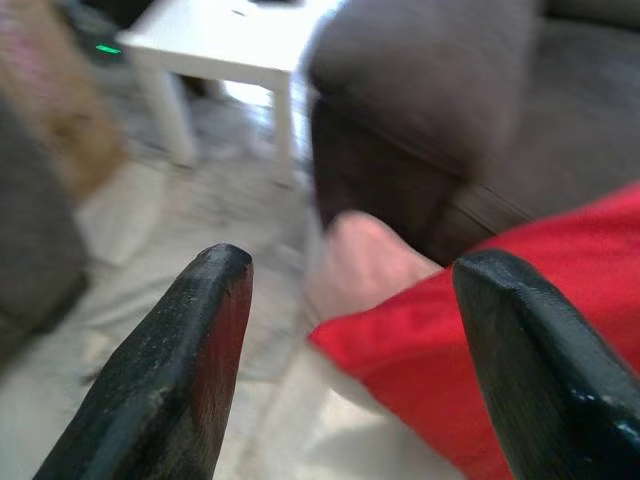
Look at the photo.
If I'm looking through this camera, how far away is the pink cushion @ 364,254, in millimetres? 557 millimetres
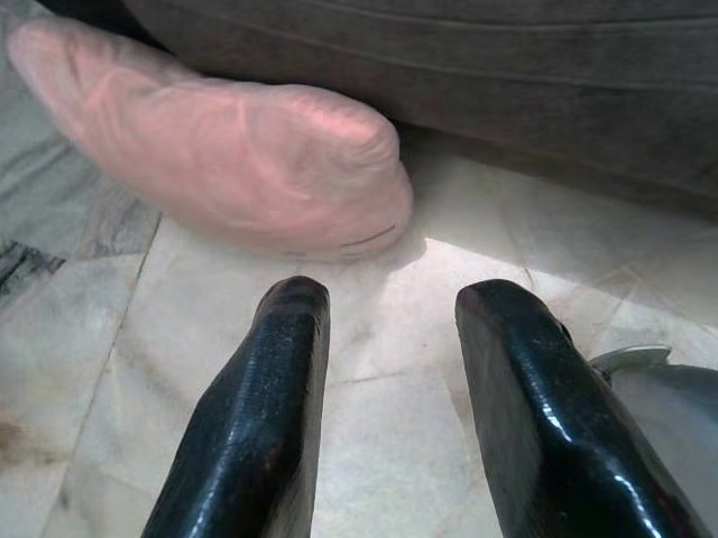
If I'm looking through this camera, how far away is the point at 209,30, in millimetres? 350 millimetres
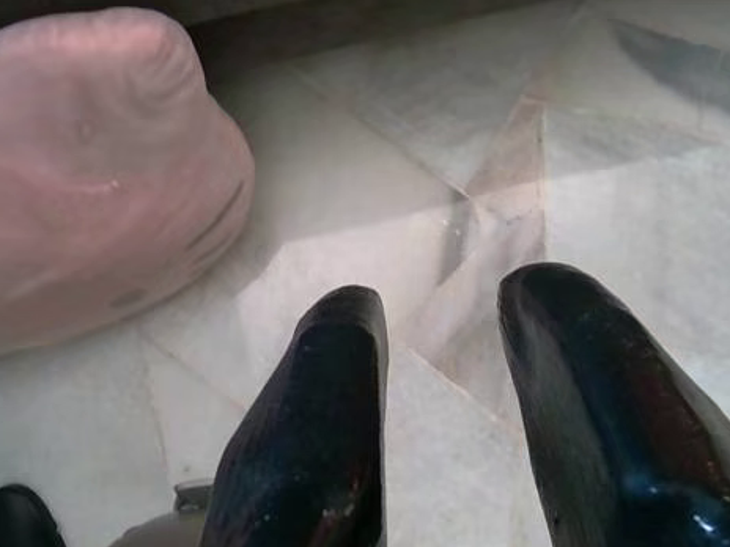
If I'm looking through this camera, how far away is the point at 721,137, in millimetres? 705 millimetres
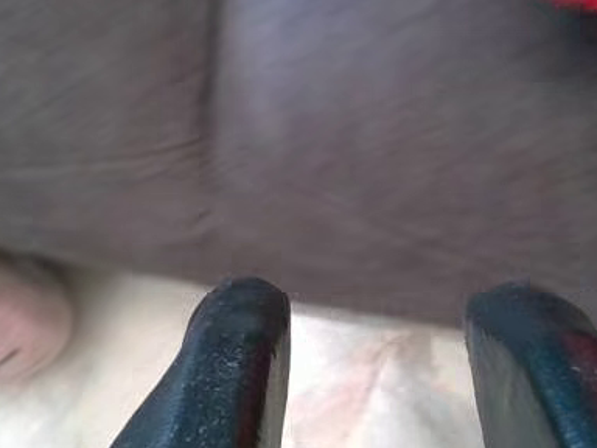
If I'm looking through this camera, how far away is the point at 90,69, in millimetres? 257 millimetres
